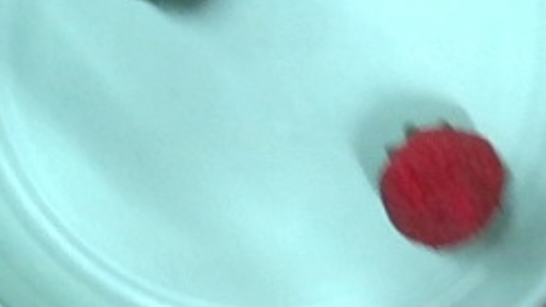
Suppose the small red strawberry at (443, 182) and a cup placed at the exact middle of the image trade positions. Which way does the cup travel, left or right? right
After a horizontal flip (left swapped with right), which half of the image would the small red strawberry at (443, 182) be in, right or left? left
